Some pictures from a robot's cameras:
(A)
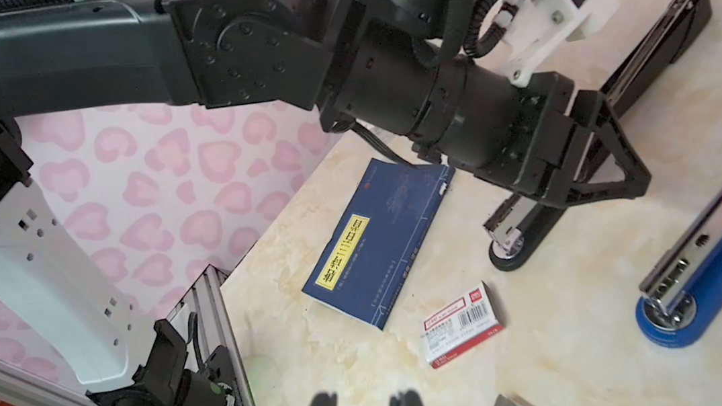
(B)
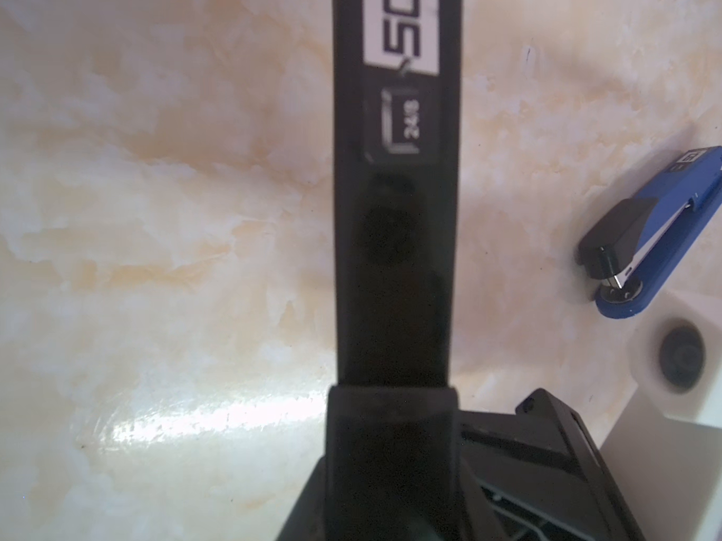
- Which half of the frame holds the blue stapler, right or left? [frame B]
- right
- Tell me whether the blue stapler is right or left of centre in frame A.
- right
